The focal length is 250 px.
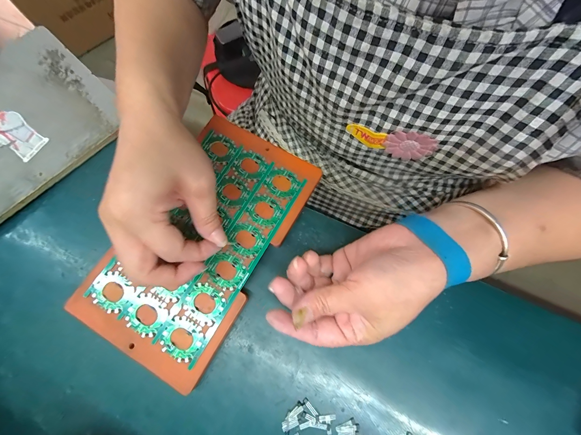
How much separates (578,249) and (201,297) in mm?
323

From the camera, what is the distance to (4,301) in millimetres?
241

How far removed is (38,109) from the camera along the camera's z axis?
293mm

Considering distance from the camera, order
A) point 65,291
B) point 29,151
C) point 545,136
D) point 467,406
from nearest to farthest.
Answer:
point 545,136
point 467,406
point 65,291
point 29,151

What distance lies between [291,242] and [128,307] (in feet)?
0.524

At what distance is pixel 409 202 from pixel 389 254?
0.440ft

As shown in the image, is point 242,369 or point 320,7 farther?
point 242,369

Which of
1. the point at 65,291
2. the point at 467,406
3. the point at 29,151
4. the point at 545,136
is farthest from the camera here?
the point at 29,151

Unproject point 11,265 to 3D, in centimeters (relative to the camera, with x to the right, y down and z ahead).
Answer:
(-27.4, 4.8, 24.9)

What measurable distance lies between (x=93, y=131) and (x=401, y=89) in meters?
0.318

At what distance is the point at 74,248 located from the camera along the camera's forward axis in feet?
0.852

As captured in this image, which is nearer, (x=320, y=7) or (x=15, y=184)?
(x=320, y=7)

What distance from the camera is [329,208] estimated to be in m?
0.337

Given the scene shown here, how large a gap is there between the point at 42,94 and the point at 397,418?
505 millimetres

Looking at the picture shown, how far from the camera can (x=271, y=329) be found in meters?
0.238

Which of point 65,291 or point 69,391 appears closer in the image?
point 69,391

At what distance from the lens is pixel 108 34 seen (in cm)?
126.3

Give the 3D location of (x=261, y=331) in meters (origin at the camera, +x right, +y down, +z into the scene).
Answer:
(-0.028, 0.107, 0.238)

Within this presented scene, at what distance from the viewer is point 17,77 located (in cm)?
29.8

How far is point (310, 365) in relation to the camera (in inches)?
9.03

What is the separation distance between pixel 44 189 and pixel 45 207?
0.062 feet

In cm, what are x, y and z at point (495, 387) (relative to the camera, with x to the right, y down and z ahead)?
(18.3, 15.1, 22.6)

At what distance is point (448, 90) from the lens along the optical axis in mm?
160
